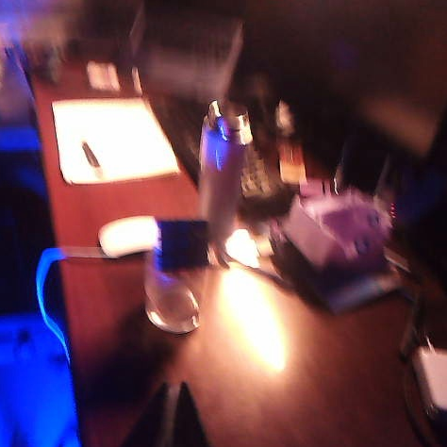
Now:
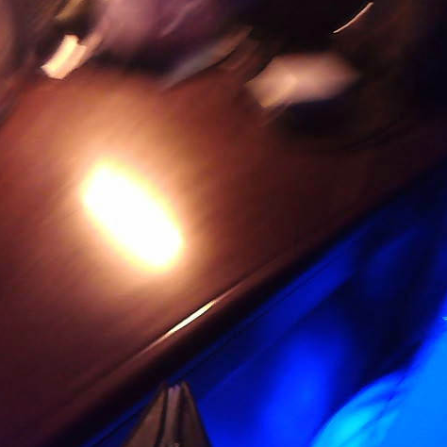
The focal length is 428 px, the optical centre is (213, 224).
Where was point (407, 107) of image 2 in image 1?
out of view
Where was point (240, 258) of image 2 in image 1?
out of view
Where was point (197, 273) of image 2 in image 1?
out of view
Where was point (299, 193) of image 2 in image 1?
out of view
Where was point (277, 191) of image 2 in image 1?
out of view
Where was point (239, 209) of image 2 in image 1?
out of view
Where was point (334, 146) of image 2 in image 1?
out of view
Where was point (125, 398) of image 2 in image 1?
out of view
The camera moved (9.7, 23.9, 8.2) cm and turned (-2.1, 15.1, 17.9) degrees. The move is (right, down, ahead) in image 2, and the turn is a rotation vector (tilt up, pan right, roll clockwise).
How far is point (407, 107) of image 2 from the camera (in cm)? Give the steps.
Match in image 1: out of view, so can't triangulate
Estimated depth ≈ 48.3 cm
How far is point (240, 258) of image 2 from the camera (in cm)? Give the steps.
Match in image 1: out of view, so can't triangulate
Estimated depth ≈ 28.2 cm
